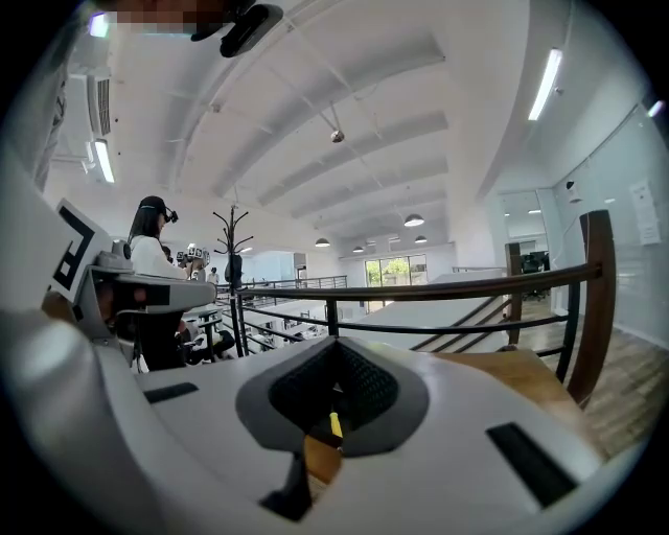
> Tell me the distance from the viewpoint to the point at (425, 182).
4.29 meters.
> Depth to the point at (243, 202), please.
4.89 meters.
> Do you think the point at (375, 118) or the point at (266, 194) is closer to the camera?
The point at (375, 118).
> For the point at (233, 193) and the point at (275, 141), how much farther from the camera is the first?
1.73 meters.
